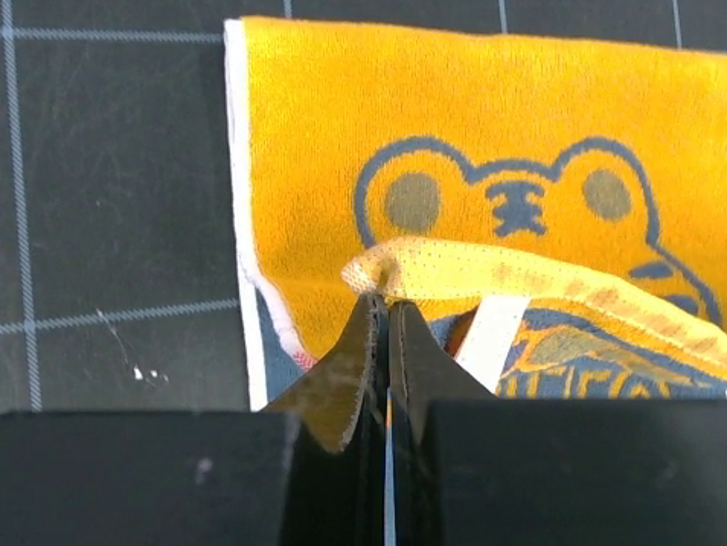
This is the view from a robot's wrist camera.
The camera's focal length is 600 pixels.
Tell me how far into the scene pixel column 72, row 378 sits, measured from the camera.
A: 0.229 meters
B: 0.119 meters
A: 0.229 meters
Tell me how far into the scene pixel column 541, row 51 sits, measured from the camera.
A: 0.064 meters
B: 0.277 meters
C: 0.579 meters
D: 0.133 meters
B: 0.277 meters
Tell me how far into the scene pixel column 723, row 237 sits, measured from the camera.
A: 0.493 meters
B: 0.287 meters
B: 0.287 meters
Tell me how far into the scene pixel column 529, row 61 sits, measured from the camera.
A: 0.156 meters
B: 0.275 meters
B: 0.275 meters
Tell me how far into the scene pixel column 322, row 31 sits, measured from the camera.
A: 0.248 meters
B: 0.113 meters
A: 0.248 meters
